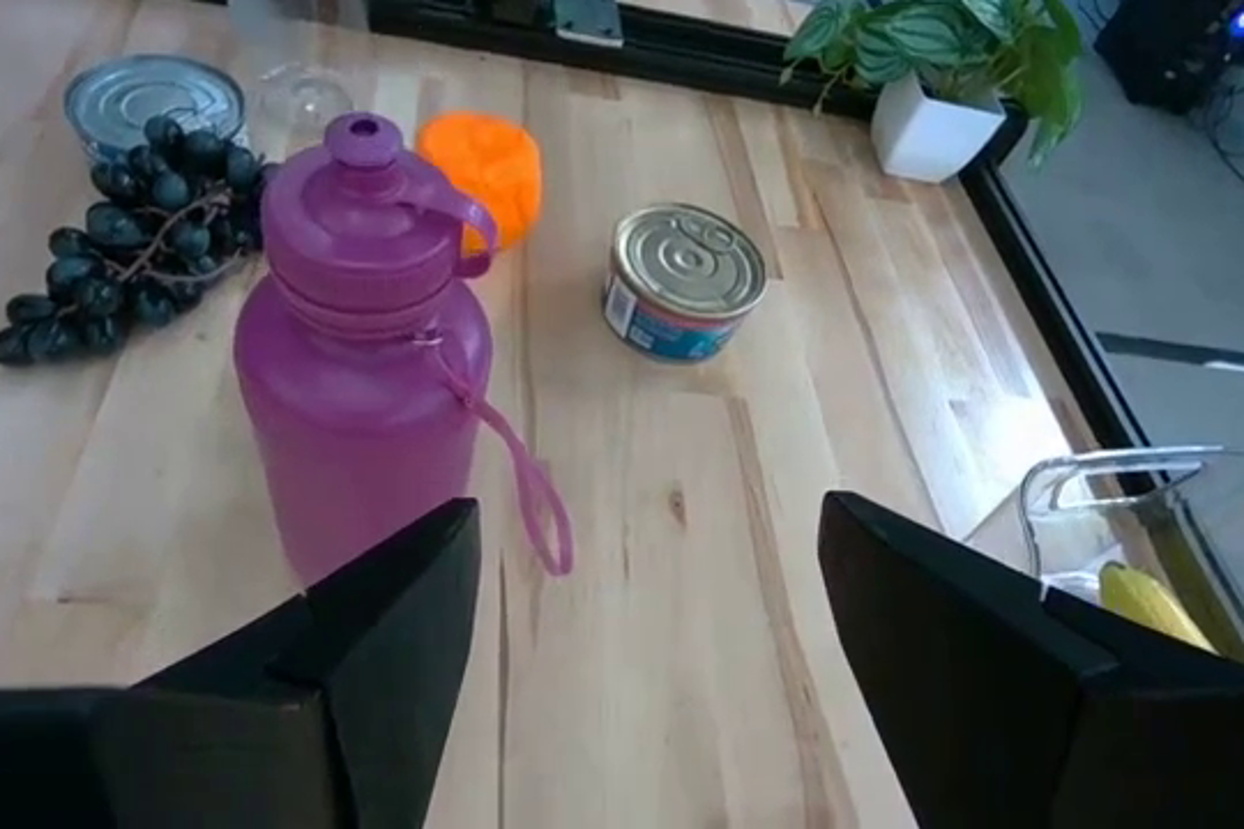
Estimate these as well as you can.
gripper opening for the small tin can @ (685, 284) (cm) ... 8.2
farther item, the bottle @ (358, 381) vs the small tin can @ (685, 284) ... small tin can
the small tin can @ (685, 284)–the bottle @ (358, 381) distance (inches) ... 9.1
